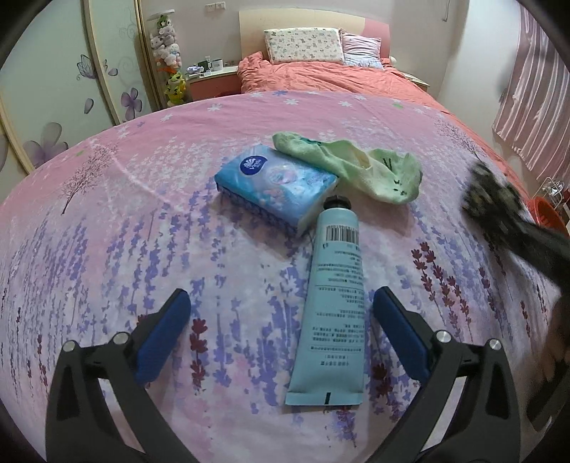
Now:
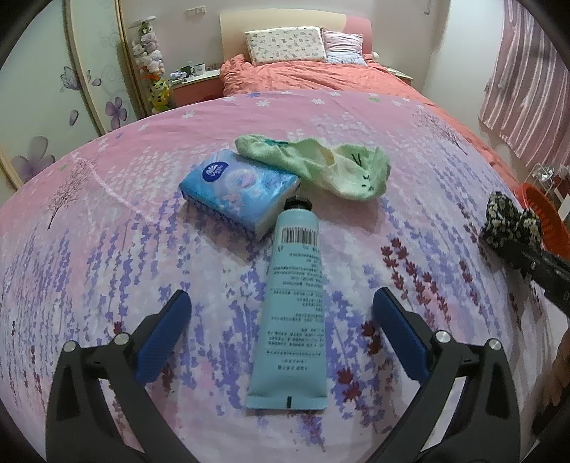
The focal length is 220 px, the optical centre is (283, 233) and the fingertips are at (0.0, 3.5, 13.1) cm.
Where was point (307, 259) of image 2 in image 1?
[351, 257]
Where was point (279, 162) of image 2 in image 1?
[319, 161]
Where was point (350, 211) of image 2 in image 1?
[383, 213]
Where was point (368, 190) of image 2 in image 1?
[401, 194]
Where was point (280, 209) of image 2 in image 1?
[320, 207]
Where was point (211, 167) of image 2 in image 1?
[249, 161]
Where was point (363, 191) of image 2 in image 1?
[397, 195]
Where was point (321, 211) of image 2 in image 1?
[357, 212]
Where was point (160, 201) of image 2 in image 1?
[191, 191]
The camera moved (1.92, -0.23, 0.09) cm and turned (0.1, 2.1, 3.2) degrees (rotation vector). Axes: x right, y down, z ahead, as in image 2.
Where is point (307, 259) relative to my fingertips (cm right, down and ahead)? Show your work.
In image 1: (351, 257)
Lens distortion: small
Without the rotation = (351, 257) rotated by (-0.1, -2.1, -3.2) degrees = (344, 254)
Shift in x = 344 − 307 = 37 px
Pixels from centre = 344 − 283 = 61 px
Depth = (focal length × move right − pixels from centre × move ahead) / shift = (220 × 1.92 − 61 × 0.09) / 37 = (422.4 − 5.49) / 37 = 416.91 / 37 = 11.3 cm
Right of the camera = (x − centre x) × depth / focal length = (307 − 283) × 11.3 / 220 = 1.2 cm
Down from the camera = (y − centre y) × depth / focal length = (259 − 233) × 11.3 / 220 = 1.3 cm
From the fingertips = (right, down, depth) − fingertips = (1.2, 1.3, 11.3) − (0.0, 3.5, 13.1) = (1.2, -2.2, -1.8) cm
Between the fingers? no
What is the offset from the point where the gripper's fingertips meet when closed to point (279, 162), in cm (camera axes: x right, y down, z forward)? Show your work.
In image 1: (319, 161)
Lens distortion: small
Without the rotation = (319, 161) rotated by (-0.1, -2.1, -3.2) degrees = (307, 160)
Shift in x = 307 − 279 = 28 px
Pixels from centre = 307 − 283 = 24 px
Depth = (focal length × move right − pixels from centre × move ahead) / shift = (220 × 1.92 − 24 × 0.09) / 28 = (422.4 − 2.16) / 28 = 420.24 / 28 = 15.0 cm
Right of the camera ≈ -0.3 cm
Down from the camera ≈ -5.0 cm
From the fingertips = (right, down, depth) − fingertips = (-0.3, -5.0, 15.0) − (0.0, 3.5, 13.1) = (-0.3, -8.5, 1.9) cm
Between the fingers? no
